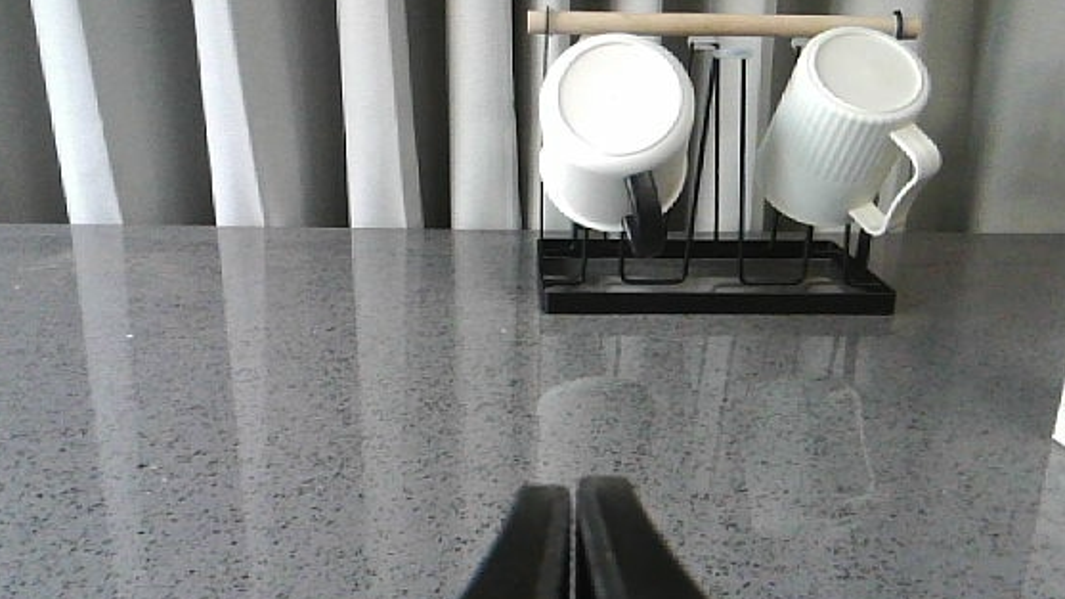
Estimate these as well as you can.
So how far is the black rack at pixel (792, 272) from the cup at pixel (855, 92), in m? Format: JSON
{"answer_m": 0.171}
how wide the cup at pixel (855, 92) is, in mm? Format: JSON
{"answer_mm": 99}
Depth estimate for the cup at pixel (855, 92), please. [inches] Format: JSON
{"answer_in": 20.8}
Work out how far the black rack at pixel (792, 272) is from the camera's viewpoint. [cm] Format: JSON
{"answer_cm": 67.0}
